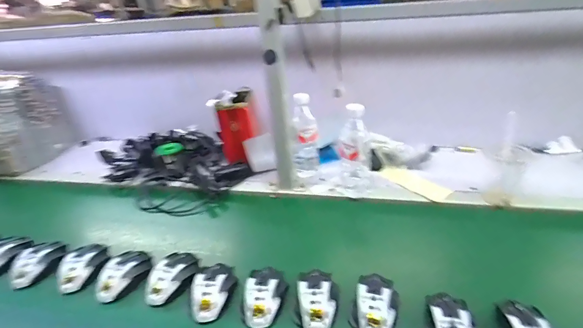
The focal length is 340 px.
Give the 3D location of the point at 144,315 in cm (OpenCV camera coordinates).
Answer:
(-25.4, 26.3, 58.7)

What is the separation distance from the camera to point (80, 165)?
43.36 inches

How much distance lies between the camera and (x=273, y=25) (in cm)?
67.7

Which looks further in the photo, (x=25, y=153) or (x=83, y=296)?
(x=25, y=153)

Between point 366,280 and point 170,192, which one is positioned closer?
point 366,280

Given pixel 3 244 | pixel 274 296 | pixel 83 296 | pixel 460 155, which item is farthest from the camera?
pixel 460 155

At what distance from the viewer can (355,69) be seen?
1.215m

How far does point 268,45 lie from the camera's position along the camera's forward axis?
701 millimetres

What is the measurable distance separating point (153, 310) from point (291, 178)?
0.433m

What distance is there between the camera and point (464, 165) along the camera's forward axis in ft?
3.326

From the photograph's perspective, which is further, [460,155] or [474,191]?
[460,155]

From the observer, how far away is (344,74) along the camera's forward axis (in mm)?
1255

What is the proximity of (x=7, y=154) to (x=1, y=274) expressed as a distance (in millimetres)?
473

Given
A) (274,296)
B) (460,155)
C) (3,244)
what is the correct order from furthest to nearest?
(460,155)
(3,244)
(274,296)

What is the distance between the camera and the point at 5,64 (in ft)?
4.789

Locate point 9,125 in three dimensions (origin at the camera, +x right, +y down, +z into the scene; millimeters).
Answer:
(-850, -116, 1019)

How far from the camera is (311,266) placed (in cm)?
86.2

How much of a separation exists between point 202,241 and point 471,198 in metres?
0.636

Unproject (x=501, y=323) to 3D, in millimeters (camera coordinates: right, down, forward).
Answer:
(310, 236, 499)

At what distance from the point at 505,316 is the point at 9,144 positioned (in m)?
1.320

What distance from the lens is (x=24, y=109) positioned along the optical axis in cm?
105.9

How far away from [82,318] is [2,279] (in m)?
0.243

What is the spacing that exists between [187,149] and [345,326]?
699 millimetres
